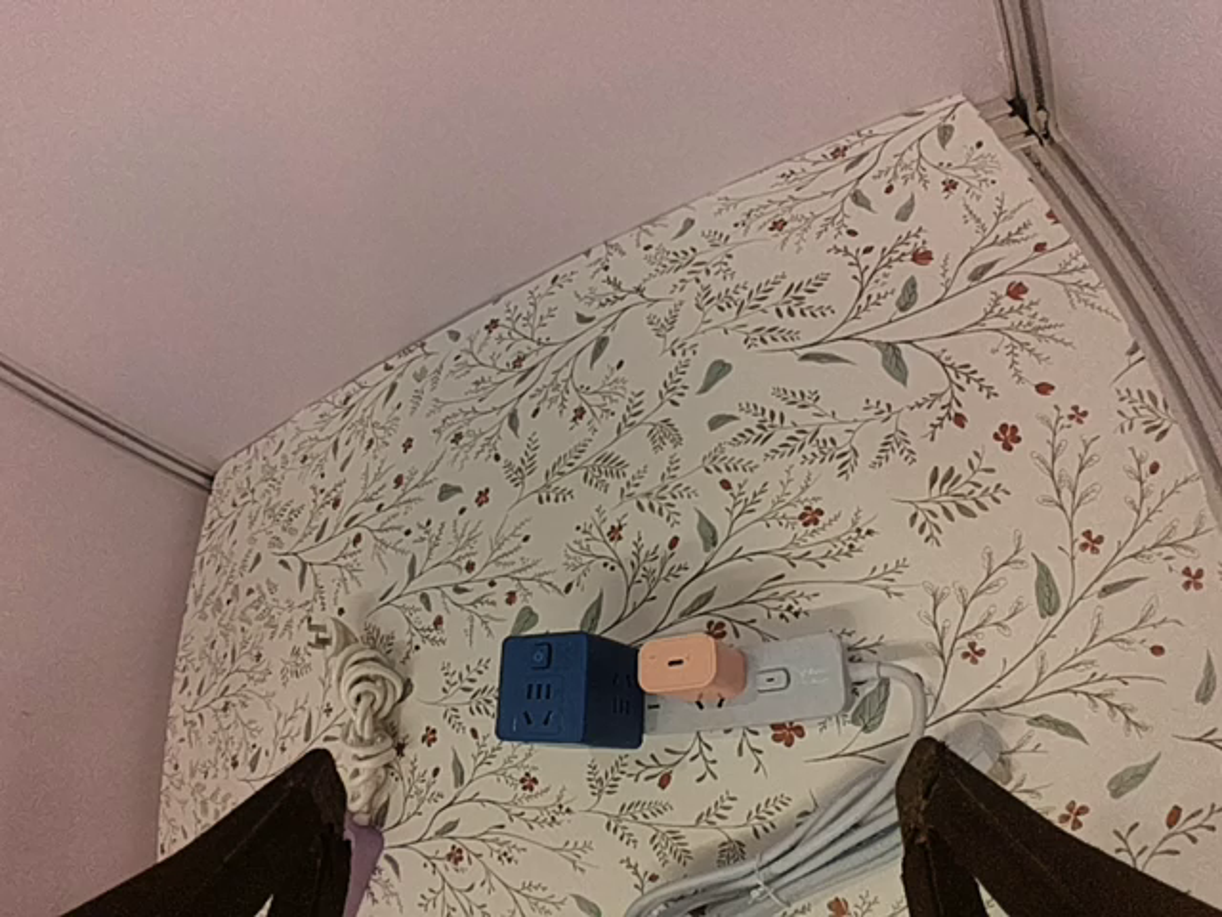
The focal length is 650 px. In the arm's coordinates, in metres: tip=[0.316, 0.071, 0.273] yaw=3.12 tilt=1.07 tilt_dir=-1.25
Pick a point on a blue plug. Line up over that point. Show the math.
Blue plug: pixel (569, 692)
Going straight down, the gripper lands at: (892, 778)
Error right in the image ≈ -0.138 m
Error up in the image ≈ 0.056 m
Image right, in the arm's axes = (cos(yaw), sin(yaw)) = (cos(3.12), sin(3.12)) = (-1.000, 0.022)
Image up, in the arm's axes = (-sin(yaw), cos(yaw)) = (-0.022, -1.000)
Move = error right · image right + error up · image up = -0.138 · (-1.000, 0.022) + 0.056 · (-0.022, -1.000) = (0.137, -0.059) m
New position = tip + move = (0.316, 0.071) + (0.137, -0.059) = (0.453, 0.012) m
Distance to move = √(0.137² + (-0.059)²) = 0.149 m
Already lined up (within 0.02 m)? 0.149 ≥ 0.02, so no
